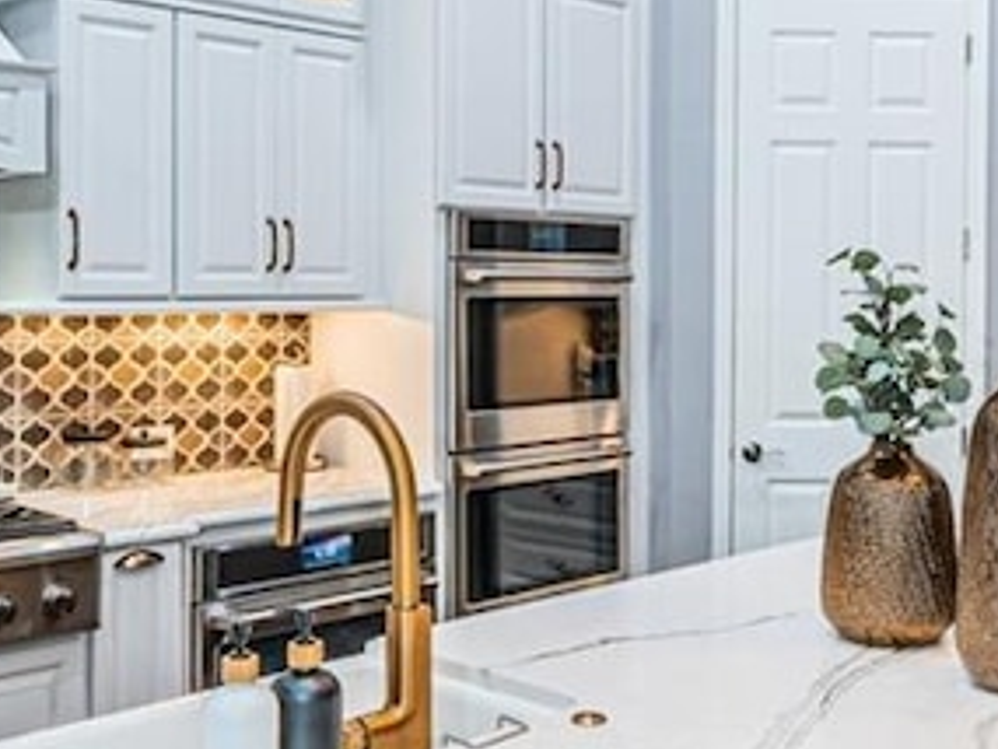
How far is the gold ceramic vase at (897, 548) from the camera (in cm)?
194.3
